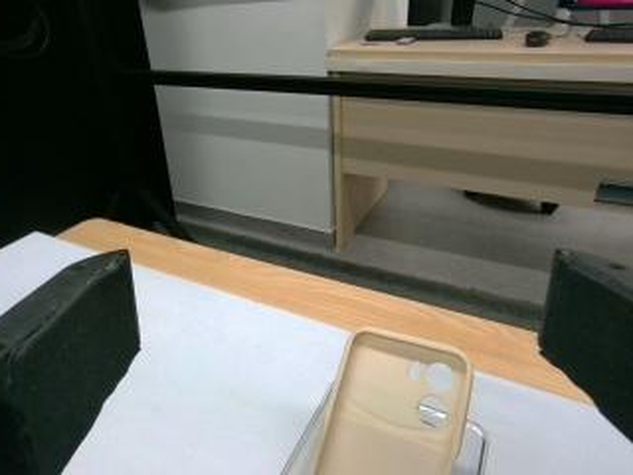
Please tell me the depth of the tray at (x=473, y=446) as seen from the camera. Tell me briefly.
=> Somewhere near 0.8 feet.
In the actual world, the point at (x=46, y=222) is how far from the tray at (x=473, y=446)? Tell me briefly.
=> Straight line: 5.2 feet.
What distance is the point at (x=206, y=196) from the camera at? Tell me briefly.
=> 6.3 feet, roughly.
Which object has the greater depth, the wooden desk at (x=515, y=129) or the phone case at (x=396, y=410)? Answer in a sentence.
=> I think the wooden desk.
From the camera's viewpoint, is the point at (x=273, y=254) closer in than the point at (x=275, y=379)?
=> no
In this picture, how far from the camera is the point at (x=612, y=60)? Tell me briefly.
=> Approximately 3.5 feet.
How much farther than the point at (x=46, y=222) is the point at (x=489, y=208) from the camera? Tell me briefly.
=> Estimated 1.8 feet.
